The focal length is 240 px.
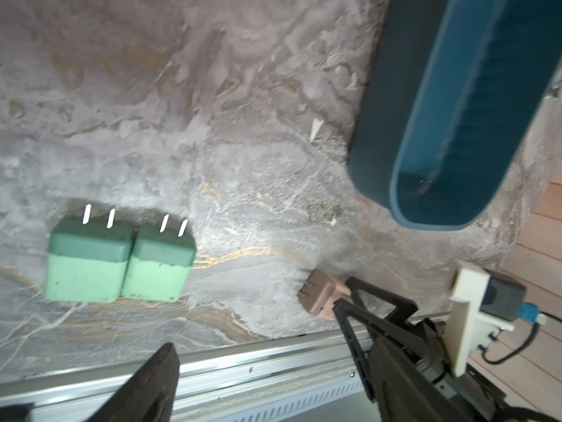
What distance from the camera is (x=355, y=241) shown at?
0.276 meters

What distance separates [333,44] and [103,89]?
16.4cm

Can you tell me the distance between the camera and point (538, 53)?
0.224 m

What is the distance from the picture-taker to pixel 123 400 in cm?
6.3

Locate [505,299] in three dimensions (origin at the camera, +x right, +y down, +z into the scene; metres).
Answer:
(0.177, 0.065, 0.189)

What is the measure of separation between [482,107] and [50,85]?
36.6 cm

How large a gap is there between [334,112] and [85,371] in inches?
11.54

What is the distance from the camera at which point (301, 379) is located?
32.3 cm

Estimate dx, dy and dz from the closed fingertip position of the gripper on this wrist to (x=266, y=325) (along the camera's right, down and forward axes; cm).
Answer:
(-1.5, 6.7, 16.5)

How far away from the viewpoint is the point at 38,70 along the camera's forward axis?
12.4 cm

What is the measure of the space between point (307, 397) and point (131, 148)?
0.379m

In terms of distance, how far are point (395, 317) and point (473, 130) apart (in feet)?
0.691

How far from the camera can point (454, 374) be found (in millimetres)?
200

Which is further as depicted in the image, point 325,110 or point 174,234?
point 325,110

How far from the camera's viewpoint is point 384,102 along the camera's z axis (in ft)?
0.606

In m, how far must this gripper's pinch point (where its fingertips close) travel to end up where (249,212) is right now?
0.124

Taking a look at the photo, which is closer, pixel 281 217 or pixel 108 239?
pixel 108 239

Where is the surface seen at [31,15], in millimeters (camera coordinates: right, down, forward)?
(-126, -93, 117)

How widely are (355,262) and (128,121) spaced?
260 mm

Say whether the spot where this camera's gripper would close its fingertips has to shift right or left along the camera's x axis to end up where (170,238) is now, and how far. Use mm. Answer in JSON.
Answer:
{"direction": "left", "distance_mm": 77}

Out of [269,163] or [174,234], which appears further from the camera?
[269,163]

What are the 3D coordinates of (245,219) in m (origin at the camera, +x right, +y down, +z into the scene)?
(-0.032, 0.007, 0.206)

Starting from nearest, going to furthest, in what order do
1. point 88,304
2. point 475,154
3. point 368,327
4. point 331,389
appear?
point 88,304
point 368,327
point 475,154
point 331,389

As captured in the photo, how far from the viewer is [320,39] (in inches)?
7.17

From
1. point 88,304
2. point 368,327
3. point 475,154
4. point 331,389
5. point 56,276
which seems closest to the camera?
point 56,276

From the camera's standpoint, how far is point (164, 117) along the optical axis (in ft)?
0.510

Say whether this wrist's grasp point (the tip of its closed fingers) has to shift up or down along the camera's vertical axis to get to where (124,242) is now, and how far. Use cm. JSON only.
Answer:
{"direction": "up", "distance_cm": 3.3}
